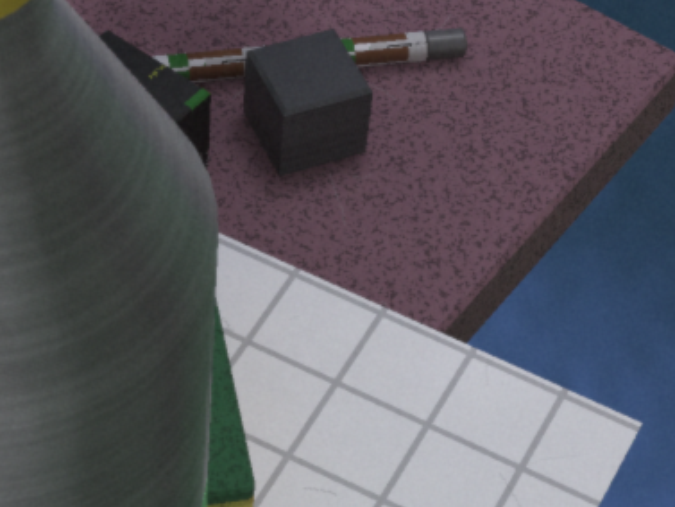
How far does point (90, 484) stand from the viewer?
0.381 meters

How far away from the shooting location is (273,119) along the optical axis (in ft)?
2.282

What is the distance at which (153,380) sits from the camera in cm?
37.2

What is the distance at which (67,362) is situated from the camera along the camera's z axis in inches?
14.02

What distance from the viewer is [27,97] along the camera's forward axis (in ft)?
1.110

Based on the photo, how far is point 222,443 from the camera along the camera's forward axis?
59.1 cm
